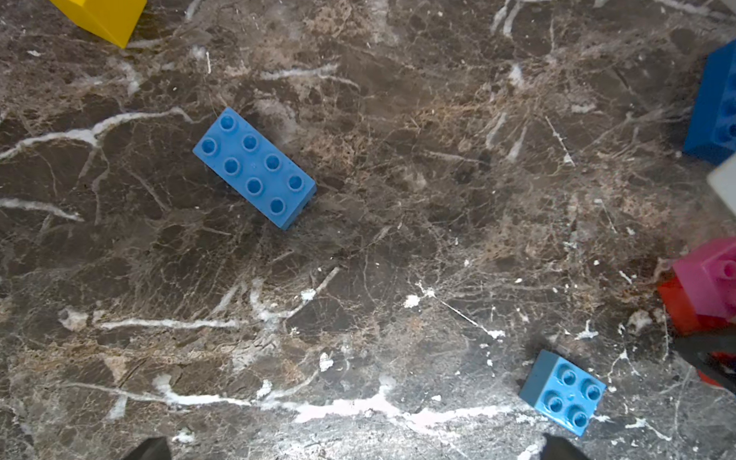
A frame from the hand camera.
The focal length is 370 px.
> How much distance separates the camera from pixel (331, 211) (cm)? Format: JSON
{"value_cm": 22.7}
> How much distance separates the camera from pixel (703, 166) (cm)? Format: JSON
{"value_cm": 25.0}
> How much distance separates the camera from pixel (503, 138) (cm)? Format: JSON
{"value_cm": 23.9}
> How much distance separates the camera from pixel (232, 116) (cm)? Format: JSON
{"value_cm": 20.2}
